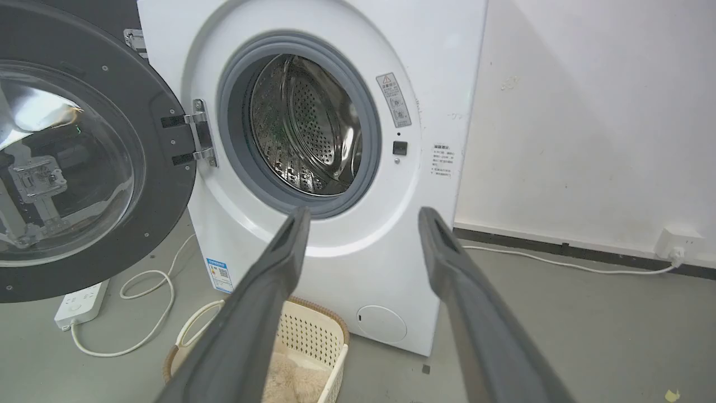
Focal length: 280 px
Q1. distance from the spot at x=605, y=112 to the power strip at x=81, y=303? [centimeters]
A1. 154.6

Q2. what is distance of the power strip at x=81, y=303 to the camera
[centimeters]
A2. 73.2

Q3. Who is nearer to the camera, the spot at x=192, y=239 or the spot at x=404, y=242?
A3. spot at x=404, y=242

Q4. For this image, determine the depth of the spot at x=222, y=18. [centimeters]
A4. 45.3

Q5. Could you estimate how far the spot at x=605, y=112 is from the camera? [centimeters]
A5. 72.7

Q6. The spot at x=301, y=71 closer than 100 centimeters to the lens?
A6. Yes.

Q7. depth of the spot at x=464, y=223
[centimeters]
A7. 100.0

